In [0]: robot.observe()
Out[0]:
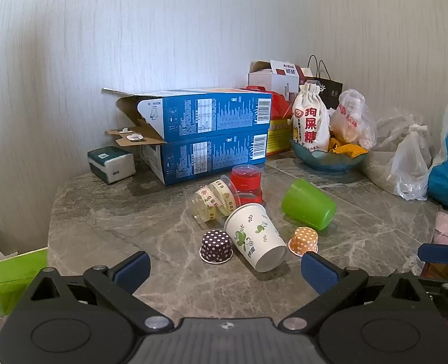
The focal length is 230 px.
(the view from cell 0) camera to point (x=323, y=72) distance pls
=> 98.1 cm
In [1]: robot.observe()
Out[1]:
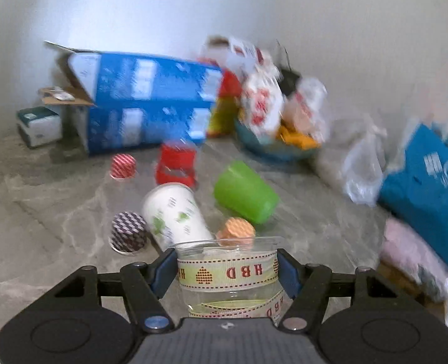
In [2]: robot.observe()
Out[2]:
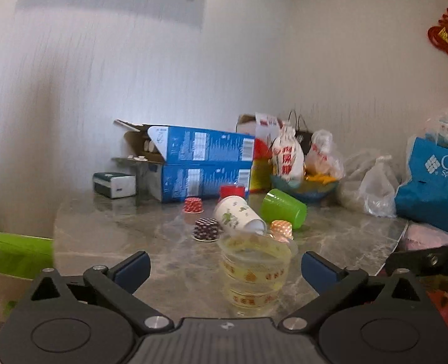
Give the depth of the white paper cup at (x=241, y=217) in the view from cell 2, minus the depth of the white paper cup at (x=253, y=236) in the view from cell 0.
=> 7.4 cm
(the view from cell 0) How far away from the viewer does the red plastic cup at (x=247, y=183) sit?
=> 42.9 cm
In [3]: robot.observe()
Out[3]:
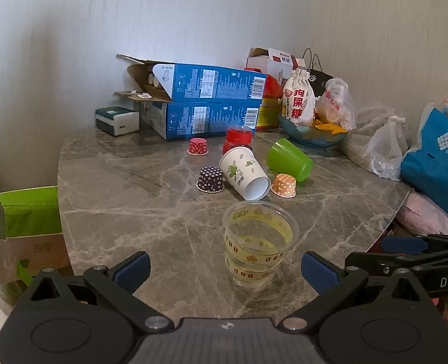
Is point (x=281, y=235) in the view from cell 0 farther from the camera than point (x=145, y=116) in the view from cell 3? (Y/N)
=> N
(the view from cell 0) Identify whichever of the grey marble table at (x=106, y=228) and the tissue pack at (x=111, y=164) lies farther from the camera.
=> The tissue pack
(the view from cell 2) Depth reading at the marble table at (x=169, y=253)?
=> 33.1 cm
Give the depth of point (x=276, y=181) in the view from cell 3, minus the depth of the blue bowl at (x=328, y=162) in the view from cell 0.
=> -15.3 cm
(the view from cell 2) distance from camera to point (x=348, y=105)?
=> 101.3 cm
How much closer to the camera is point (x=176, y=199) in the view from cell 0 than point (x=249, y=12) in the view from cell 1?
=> 30.8 cm
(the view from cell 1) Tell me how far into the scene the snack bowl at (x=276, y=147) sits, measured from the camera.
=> 55.5 cm
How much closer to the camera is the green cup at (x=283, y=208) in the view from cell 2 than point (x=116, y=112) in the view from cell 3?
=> 15.1 cm
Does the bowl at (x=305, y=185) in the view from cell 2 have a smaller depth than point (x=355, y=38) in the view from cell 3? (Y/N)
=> Y
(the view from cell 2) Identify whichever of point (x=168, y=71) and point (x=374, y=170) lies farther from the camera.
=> Point (x=168, y=71)
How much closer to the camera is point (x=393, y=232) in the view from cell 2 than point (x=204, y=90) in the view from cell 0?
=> 15.8 cm
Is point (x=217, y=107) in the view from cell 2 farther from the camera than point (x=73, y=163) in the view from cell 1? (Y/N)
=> Y
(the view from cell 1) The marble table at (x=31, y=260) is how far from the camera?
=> 18.7 cm
